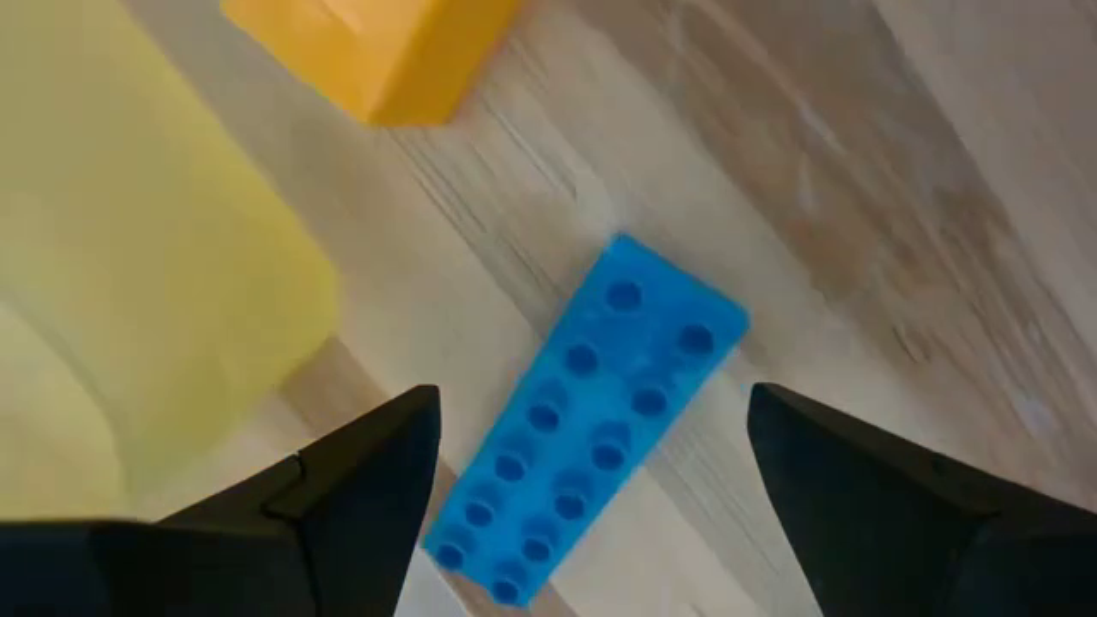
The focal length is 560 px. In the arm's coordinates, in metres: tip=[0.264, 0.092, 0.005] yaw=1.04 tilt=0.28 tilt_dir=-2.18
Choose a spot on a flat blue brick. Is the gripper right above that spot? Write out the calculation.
Flat blue brick: pixel (592, 420)
Spot straight below the gripper: (608, 397)
Offset right in the image ≈ -0.003 m
Offset up in the image ≈ -0.006 m
Image right, in the arm's axes = (cos(yaw), sin(yaw)) = (cos(1.04), sin(1.04)) = (0.506, 0.862)
Image up, in the arm's axes = (-sin(yaw), cos(yaw)) = (-0.862, 0.506)
Move = offset right × image right + offset up × image up = -0.003 × (0.506, 0.862) + (-0.006) × (-0.862, 0.506) = (0.004, -0.006) m
Target = tip + move = (0.264, 0.092) + (0.004, -0.006) = (0.268, 0.086) m
Length of the move = √(0.004² + (-0.006)²) = 0.007 m
Lined up (within 0.02 m)? 0.007 < 0.02, so yes
